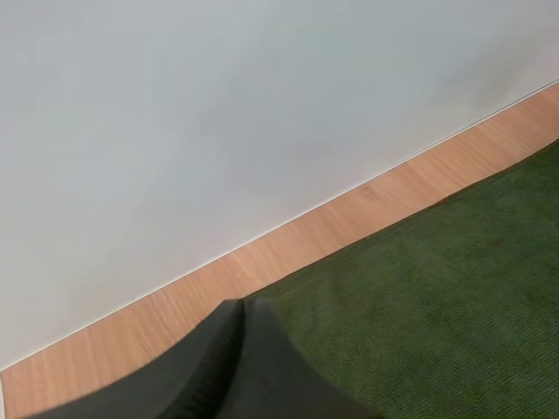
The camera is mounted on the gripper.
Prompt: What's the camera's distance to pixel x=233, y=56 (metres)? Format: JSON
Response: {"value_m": 0.210}

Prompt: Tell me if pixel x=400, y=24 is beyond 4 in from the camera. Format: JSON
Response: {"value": true}

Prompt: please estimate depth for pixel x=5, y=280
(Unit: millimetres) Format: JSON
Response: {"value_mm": 250}

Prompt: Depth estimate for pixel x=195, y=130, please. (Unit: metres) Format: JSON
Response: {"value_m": 0.234}

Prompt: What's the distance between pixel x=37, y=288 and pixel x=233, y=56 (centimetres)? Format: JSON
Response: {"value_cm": 19.9}

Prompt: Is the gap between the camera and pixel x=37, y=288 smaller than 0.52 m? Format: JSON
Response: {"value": true}

